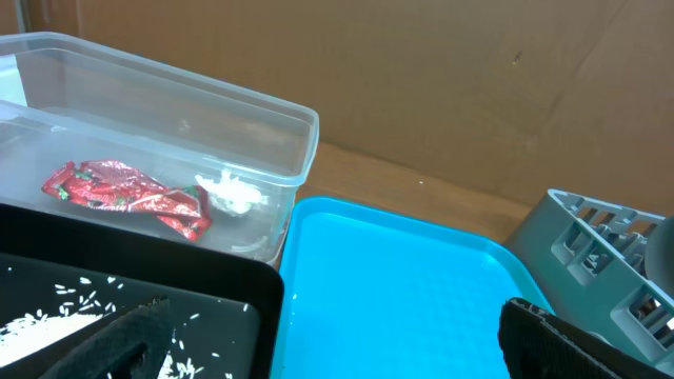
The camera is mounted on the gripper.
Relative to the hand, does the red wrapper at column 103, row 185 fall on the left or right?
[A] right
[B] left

[B] left

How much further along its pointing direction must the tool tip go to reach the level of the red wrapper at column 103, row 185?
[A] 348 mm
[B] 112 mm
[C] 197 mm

[C] 197 mm

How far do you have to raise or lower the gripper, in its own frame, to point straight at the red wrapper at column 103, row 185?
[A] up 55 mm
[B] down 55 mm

[B] down 55 mm

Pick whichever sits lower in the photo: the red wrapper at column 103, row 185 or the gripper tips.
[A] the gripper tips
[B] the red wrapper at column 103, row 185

[A] the gripper tips

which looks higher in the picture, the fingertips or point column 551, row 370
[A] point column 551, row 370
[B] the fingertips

[B] the fingertips

